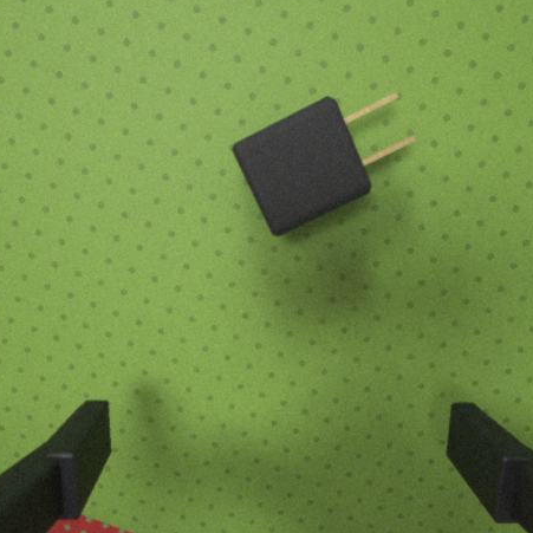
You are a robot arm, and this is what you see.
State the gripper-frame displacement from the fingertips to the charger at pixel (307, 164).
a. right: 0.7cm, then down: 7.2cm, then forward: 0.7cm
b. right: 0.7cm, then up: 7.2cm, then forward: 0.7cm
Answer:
b
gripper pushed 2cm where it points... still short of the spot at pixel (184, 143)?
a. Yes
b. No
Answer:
a
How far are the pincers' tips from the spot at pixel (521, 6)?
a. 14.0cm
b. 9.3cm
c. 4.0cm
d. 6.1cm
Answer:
a
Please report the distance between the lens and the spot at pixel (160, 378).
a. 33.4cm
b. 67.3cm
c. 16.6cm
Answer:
c
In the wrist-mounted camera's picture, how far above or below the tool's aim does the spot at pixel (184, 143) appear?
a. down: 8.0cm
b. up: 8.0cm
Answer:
b
